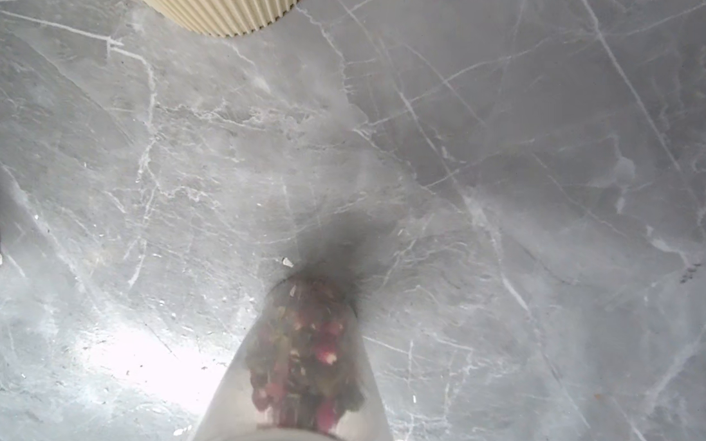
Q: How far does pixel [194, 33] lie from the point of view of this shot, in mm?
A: It's about 230mm away.
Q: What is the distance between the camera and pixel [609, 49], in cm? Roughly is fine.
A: Somewhere near 25cm.
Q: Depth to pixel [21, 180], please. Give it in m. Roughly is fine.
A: 0.23m or so.
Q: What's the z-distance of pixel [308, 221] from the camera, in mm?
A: Maybe 239mm.
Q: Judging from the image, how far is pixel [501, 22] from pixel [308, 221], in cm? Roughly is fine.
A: About 13cm.
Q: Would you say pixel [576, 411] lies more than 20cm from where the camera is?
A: Yes.
